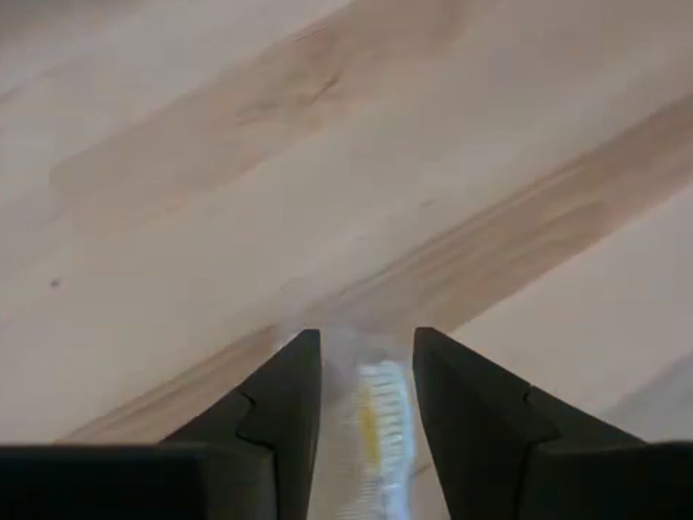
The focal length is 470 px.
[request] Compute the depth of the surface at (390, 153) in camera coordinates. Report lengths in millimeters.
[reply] 169 millimeters
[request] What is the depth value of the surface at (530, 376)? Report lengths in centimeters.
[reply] 14.5 centimeters
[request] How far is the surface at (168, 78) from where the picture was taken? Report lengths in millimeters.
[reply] 182 millimeters
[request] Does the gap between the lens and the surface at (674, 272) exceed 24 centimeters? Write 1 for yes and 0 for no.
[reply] 0
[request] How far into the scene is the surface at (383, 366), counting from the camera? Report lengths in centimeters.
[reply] 14.7 centimeters
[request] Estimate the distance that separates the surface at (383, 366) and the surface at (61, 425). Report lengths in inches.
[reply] 4.2 inches
